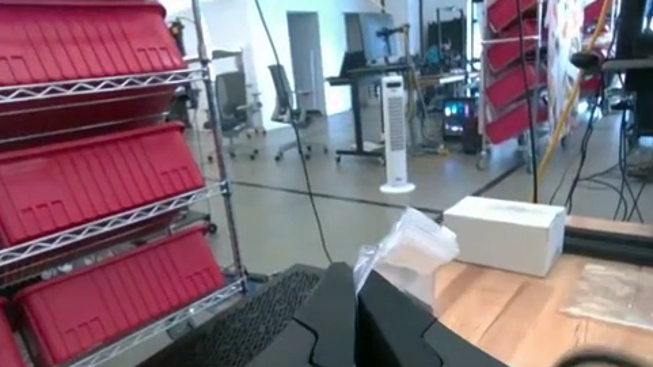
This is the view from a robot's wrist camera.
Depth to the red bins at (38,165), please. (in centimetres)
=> 102.9 centimetres
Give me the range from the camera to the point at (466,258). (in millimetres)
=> 699 millimetres
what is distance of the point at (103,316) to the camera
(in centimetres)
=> 113.4 centimetres
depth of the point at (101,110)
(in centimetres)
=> 113.4 centimetres
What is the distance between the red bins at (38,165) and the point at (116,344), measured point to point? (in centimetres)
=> 49.6 centimetres
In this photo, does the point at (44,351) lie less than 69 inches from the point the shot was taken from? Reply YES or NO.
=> YES
